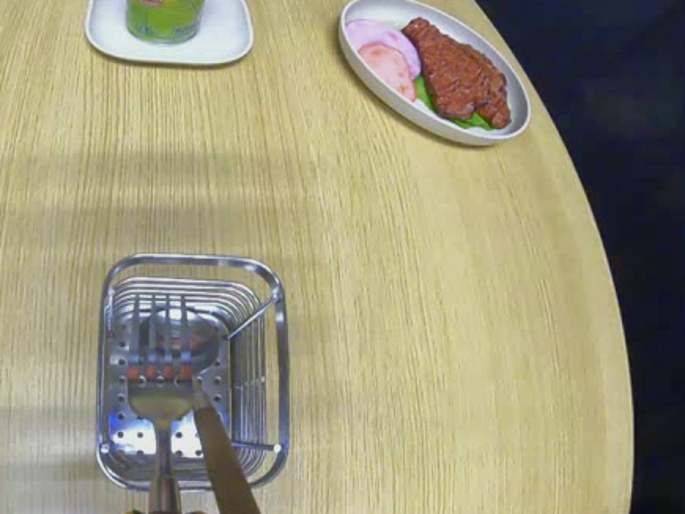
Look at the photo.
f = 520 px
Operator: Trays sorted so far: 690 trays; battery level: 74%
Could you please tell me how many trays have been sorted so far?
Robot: 690 trays
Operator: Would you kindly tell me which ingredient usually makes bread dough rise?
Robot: Yeast
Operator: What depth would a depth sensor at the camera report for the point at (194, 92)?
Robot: 0.371m
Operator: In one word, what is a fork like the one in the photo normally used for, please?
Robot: Eating
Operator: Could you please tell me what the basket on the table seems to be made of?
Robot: Shiny metal, likely steel
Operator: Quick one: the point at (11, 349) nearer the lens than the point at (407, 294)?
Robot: yes
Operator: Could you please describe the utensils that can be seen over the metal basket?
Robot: There is a metal fork with a long, thin utensil handle beside it.
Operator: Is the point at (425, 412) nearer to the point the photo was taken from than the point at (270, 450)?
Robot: no
